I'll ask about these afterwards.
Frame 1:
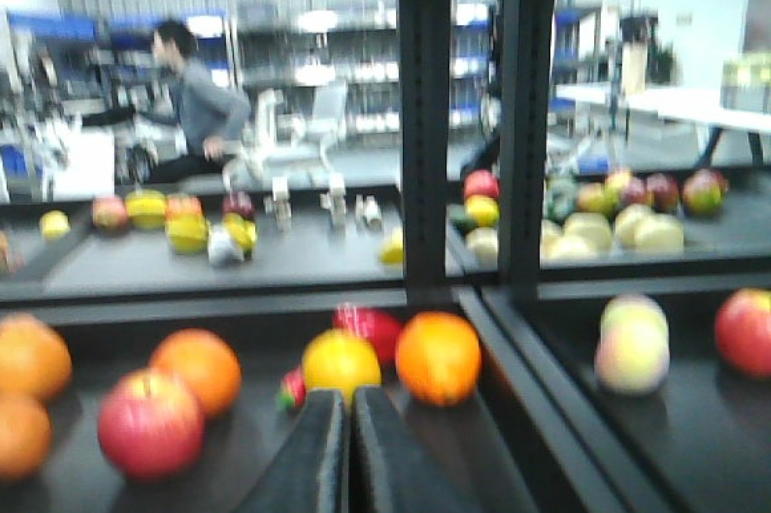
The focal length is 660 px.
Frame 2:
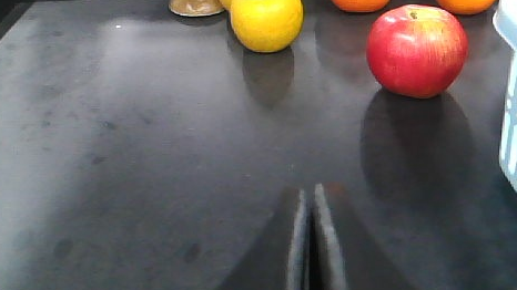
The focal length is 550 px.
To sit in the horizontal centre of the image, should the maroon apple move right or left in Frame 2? Left.
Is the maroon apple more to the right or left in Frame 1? Left.
